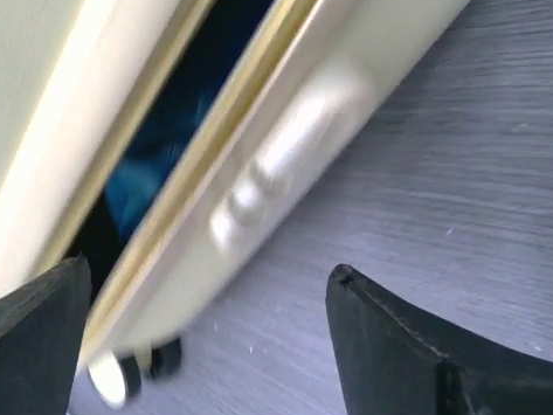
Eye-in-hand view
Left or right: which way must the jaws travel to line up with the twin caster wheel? left
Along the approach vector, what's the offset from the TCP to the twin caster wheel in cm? 7
